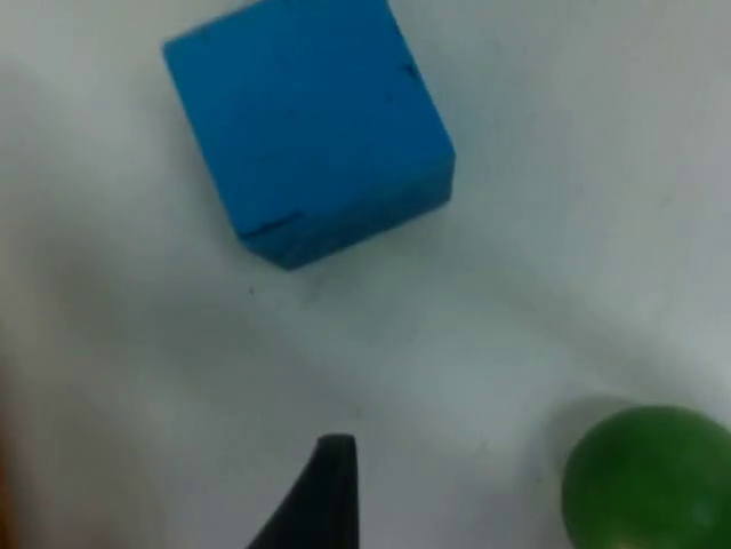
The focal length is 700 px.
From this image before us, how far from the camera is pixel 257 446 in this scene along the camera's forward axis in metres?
0.198

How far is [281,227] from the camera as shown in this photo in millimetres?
161

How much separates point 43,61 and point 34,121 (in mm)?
20

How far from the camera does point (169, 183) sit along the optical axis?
0.214 metres

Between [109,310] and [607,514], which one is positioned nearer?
[607,514]

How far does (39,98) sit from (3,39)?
1.00 inches

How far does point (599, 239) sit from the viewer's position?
0.198m

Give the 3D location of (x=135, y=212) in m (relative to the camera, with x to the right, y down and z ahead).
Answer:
(-0.071, -0.023, 0.213)

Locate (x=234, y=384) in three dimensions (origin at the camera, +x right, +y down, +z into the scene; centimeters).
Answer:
(-3.9, 2.8, 20.1)

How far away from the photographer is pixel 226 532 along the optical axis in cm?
19.5

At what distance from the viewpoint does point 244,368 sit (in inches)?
7.94

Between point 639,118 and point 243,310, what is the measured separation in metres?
0.127

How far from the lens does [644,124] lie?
0.203 meters

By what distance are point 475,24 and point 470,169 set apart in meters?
0.046

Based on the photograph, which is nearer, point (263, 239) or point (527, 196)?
point (263, 239)

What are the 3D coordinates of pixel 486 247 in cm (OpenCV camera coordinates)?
(3.3, -1.1, 20.1)

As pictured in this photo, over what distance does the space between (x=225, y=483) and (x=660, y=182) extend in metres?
0.149

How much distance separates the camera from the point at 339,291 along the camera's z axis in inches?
8.00

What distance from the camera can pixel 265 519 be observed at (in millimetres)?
194

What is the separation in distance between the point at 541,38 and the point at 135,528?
0.603ft
